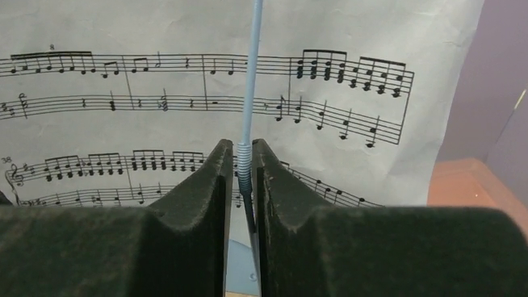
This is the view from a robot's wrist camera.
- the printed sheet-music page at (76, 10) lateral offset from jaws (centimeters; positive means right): -6
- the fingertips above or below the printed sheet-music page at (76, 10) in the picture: below
